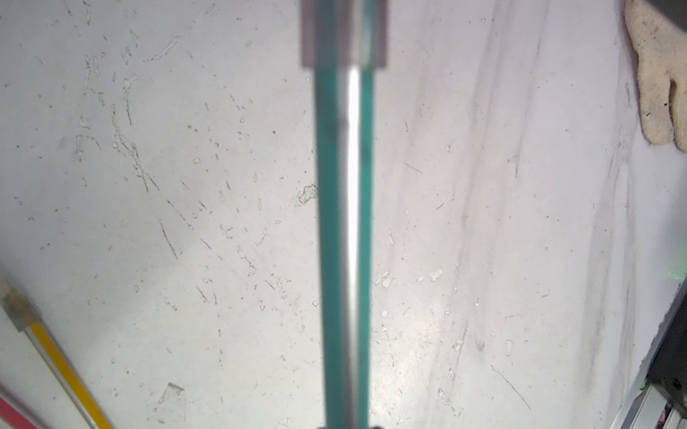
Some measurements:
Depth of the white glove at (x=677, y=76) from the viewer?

31.1 cm

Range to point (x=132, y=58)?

21.8 cm

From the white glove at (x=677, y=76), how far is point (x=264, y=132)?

34.2 cm

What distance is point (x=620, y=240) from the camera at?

29.5 cm

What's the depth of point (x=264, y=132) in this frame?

23.1 cm

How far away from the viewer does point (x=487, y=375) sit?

25.0 cm

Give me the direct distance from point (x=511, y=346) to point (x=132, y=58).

29.3 cm

